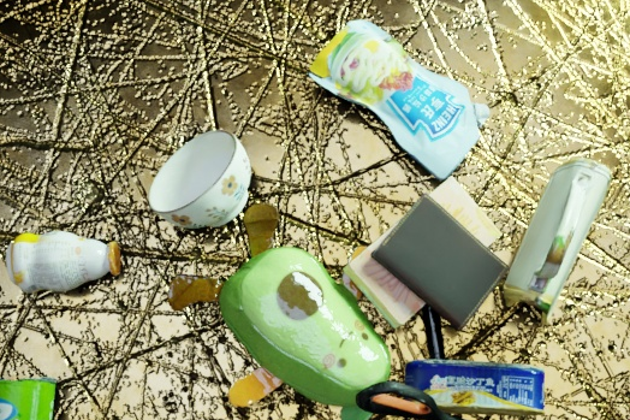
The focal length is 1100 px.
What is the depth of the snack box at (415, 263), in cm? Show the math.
Opposite edges: (380, 314), (491, 220)
Real span ≈ 15.3 cm
Apparent span = √((491 - 380)² + (314 - 220)²) = 145 px
Depth = focal length × real span / apparent span = 1100 × 15.3 / 145 = 116.1 cm
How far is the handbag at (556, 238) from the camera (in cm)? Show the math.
Opposite edges: (589, 160), (525, 303)
Real span ≈ 15.8 cm
Apparent span = √((589 - 525)² + (303 - 160)²) = 157 px
Depth = focal length × real span / apparent span = 1100 × 15.8 / 157 = 110.7 cm
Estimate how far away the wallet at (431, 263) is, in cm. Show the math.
Opposite edges: (407, 213), (492, 288)
Real span ≈ 11.7 cm
Apparent span = √((492 - 407)² + (288 - 213)²) = 113 px
Depth = focal length × real span / apparent span = 1100 × 11.7 / 113 = 113.9 cm
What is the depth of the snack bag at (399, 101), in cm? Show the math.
Opposite edges: (331, 38), (471, 149)
Real span ≈ 19.3 cm
Apparent span = √((471 - 331)² + (149 - 38)²) = 179 px
Depth = focal length × real span / apparent span = 1100 × 19.3 / 179 = 118.6 cm
